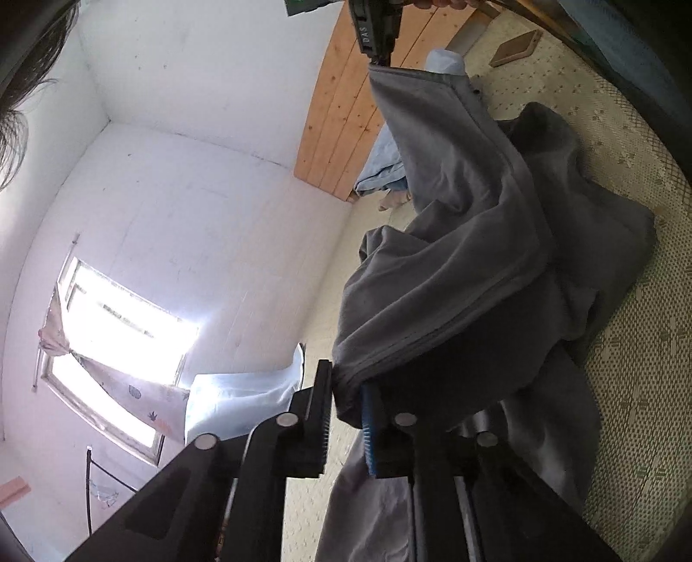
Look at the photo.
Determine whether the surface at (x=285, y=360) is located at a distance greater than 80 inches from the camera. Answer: no
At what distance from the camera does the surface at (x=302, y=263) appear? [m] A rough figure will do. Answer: 1.47 metres
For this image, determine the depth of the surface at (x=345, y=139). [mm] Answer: 1094 millimetres
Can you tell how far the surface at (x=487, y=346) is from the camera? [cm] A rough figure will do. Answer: 12 centimetres
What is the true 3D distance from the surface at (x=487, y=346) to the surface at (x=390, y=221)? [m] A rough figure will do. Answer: 0.52 metres
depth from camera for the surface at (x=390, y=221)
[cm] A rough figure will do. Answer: 60 centimetres
